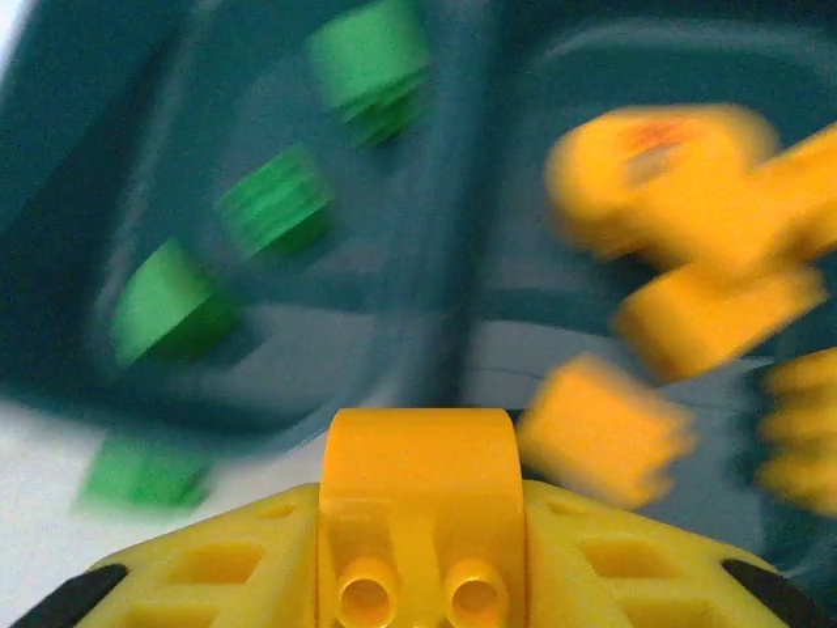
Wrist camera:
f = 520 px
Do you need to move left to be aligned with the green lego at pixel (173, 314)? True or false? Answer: true
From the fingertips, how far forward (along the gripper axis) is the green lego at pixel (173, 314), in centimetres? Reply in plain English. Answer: Moving straight along its axis, the tool tip reaches the level of the green lego at pixel (173, 314) after 10.3 cm.
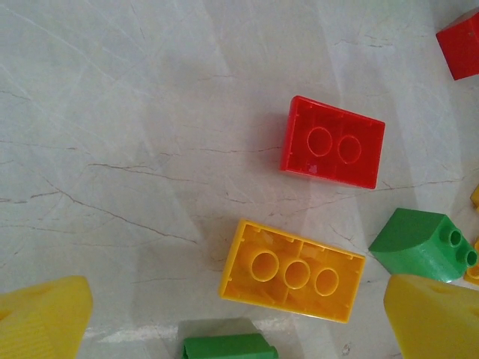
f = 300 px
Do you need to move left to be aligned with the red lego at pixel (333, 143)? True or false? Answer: false
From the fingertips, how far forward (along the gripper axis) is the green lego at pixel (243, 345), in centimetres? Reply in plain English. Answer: Moving straight along its axis, the tool tip reaches the level of the green lego at pixel (243, 345) after 1.7 cm.
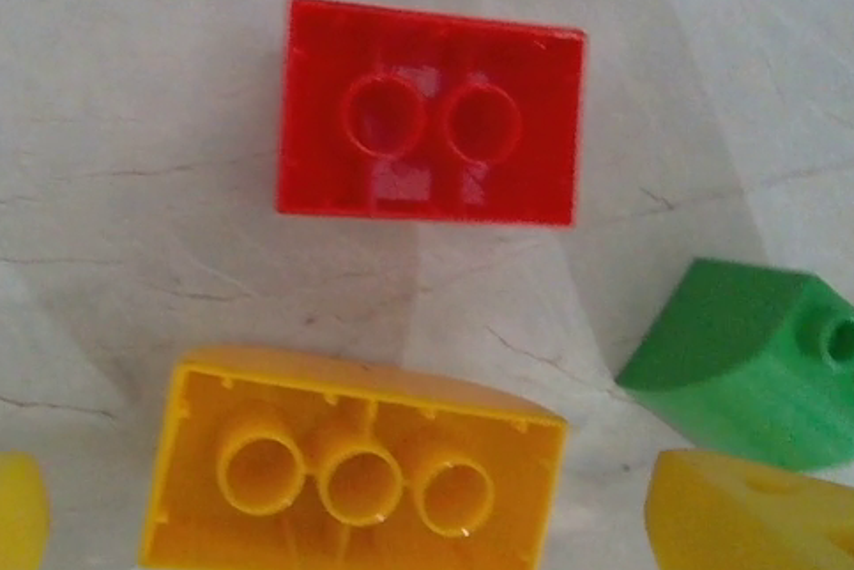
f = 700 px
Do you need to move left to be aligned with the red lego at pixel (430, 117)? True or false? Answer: false
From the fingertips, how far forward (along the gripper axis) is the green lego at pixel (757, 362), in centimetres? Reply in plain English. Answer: Moving straight along its axis, the tool tip reaches the level of the green lego at pixel (757, 362) after 2.5 cm.
